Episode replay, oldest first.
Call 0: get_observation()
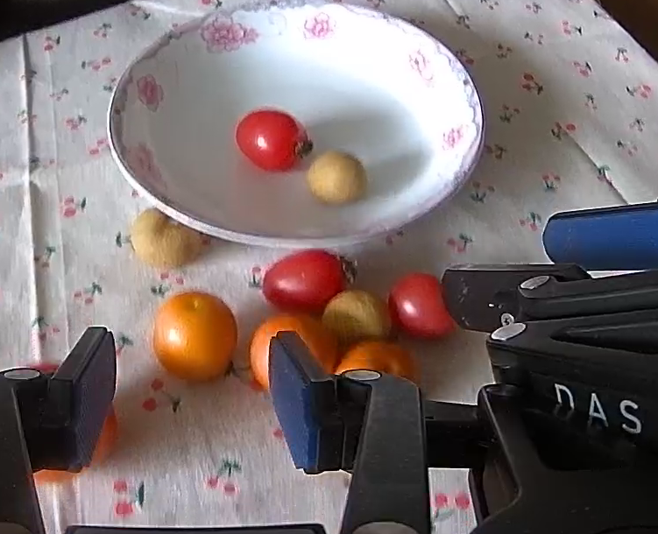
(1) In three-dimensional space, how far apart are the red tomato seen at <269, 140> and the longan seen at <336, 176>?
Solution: About 37 mm.
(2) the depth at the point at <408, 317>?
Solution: About 257 mm.
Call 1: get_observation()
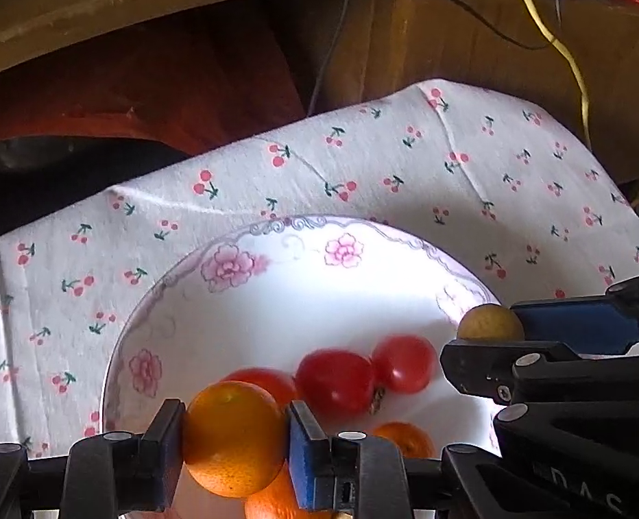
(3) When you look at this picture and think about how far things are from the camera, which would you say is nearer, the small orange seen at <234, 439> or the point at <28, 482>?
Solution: The point at <28, 482>.
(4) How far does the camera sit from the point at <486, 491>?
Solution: About 80 mm.
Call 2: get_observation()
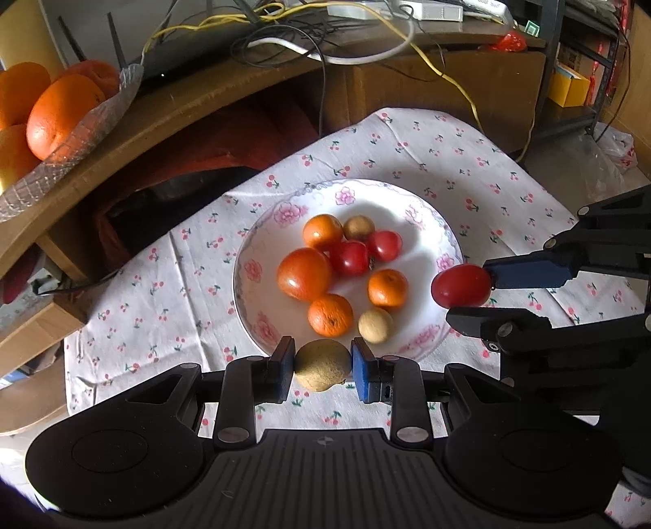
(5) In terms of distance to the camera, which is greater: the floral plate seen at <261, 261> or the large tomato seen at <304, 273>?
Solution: The floral plate.
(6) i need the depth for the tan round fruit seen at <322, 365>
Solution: About 143 mm.
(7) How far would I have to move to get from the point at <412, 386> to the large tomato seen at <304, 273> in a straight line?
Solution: About 147 mm.
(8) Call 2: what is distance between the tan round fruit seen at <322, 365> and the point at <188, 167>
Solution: About 292 mm.
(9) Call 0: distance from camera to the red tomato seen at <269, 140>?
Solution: About 298 mm.
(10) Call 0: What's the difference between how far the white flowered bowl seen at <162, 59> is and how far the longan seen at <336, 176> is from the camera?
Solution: About 48 mm.
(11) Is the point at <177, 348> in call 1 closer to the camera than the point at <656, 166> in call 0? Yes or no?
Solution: Yes.
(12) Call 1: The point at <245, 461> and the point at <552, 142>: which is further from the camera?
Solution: The point at <552, 142>.
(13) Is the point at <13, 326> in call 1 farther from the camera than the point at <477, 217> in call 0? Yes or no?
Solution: No.
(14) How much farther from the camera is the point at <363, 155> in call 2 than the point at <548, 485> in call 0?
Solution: 254 mm.
